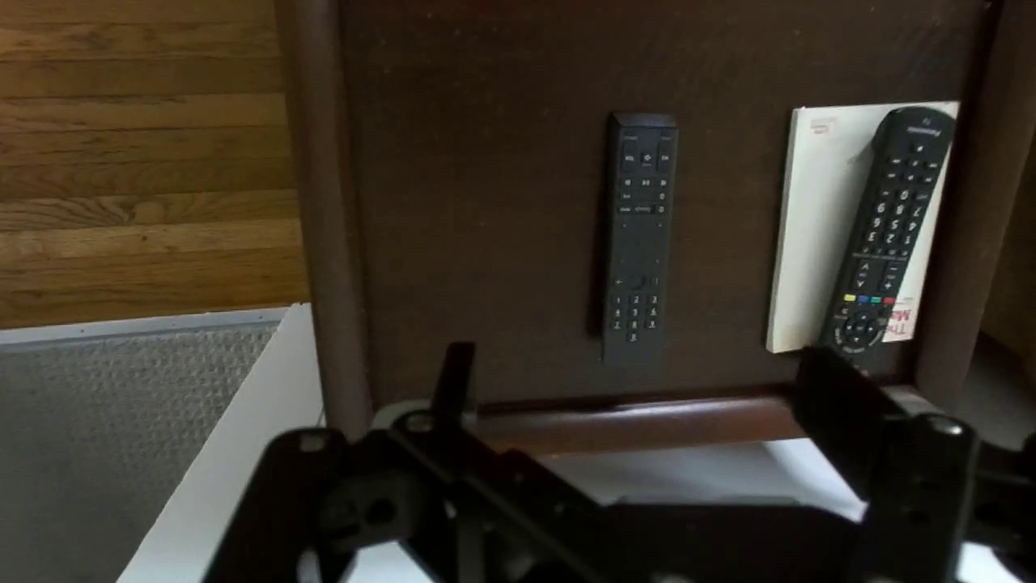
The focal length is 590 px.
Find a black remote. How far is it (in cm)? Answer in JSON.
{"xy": [915, 130], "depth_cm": 39.9}
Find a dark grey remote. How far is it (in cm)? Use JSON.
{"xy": [642, 132], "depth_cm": 38.8}
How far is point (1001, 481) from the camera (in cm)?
11.0
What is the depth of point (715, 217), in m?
0.43
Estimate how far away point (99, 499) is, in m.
1.17
